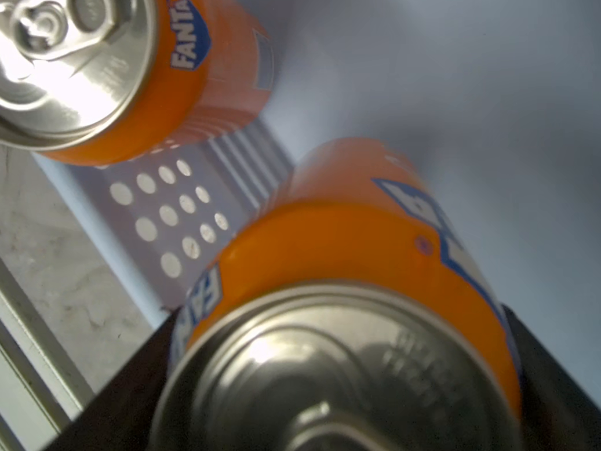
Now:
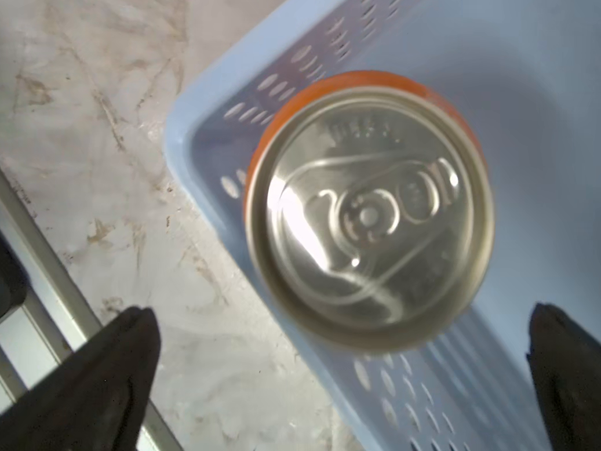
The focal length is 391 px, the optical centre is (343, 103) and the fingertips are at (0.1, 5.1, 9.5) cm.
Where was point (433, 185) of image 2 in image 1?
out of view
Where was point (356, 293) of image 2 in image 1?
[41, 97]
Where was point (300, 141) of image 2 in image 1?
out of view
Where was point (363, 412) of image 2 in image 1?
[111, 237]
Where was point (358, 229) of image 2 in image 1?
[35, 38]
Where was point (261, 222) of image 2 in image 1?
out of view
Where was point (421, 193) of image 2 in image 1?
[95, 4]
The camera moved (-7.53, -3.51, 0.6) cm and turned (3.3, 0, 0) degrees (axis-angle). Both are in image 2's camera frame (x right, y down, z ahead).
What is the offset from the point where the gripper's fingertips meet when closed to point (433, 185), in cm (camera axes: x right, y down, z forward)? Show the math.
In image 1: out of view, so can't triangulate
Estimated depth: about 8.8 cm
Right of the camera = (x - centre x) * depth / focal length = (433 - 343) * 8.8 / 391 = 2.0 cm
Down from the camera = (y - centre y) * depth / focal length = (185 - 103) * 8.8 / 391 = 1.8 cm
From the fingertips = (right, down, depth) - fingertips = (2.0, 1.8, 8.8) - (0.1, 5.1, 9.5) = (1.9, -3.3, -0.7) cm
Between the fingers? no
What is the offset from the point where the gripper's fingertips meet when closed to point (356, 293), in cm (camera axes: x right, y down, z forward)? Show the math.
In image 1: (41, 97)
Lens distortion: small
Corrected for the turn = (41, 97) rotated by (-3.3, 0, 0) degrees = (41, 120)
Disparity in x = 41 - 356 = -315 px
Pixels from centre = 41 - 343 = -302 px
Depth = (focal length * move right - pixels from centre * move ahead) / disparity = (391 * (-7.53) - (-302) * 0.6) / (-315) = (-2944.23 - (-181.2)) / (-315) = -2763.03 / (-315) = 8.8 cm
Right of the camera: about 0.3 cm
Down from the camera: about 4.0 cm
From the fingertips = (right, down, depth) - fingertips = (0.3, 4.0, 8.8) - (0.1, 5.1, 9.5) = (0.2, -1.1, -0.7) cm
Between the fingers? maybe
